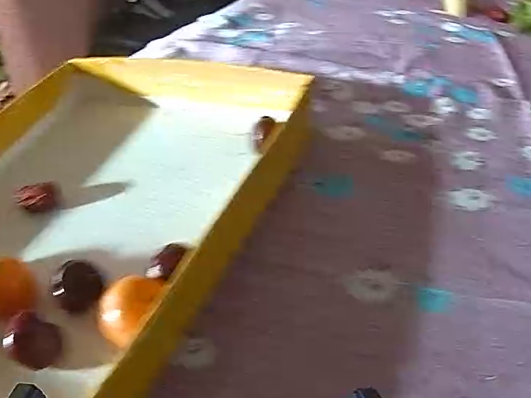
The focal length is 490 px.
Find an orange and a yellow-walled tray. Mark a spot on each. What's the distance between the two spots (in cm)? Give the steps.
Orange: pixel (128, 301), depth ≈ 21.6 cm
Yellow-walled tray: pixel (150, 154), depth ≈ 34.6 cm
Difference across the image ≈ 9.6 cm
Depth difference = 34.6 − 21.6 = 13.0 cm
Straight-line distance = √(difference across the image² + depth difference²) = √(9.6² + 13.0²) = 16.2 cm
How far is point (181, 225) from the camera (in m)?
0.287
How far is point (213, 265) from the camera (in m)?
0.235
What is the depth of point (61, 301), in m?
0.245
